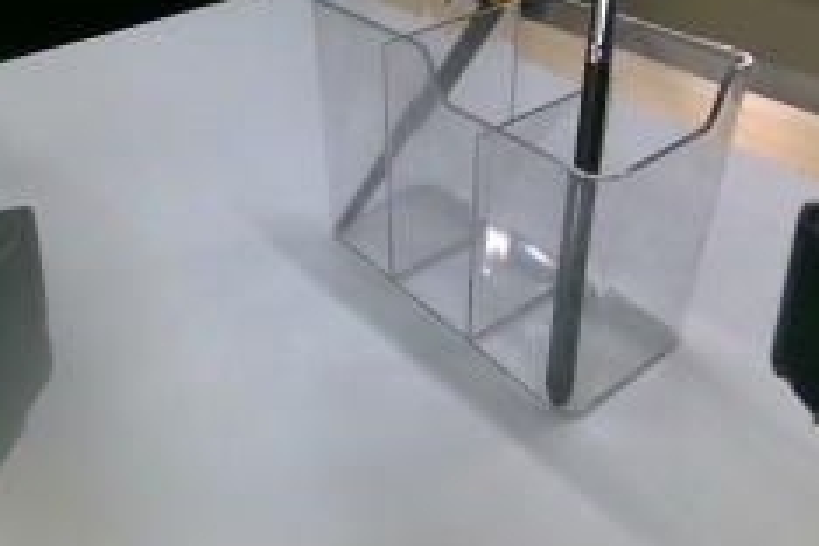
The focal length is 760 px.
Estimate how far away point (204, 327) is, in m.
0.270
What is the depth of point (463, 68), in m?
0.256
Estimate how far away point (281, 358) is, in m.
0.255
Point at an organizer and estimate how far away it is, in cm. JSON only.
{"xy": [547, 253], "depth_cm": 20.3}
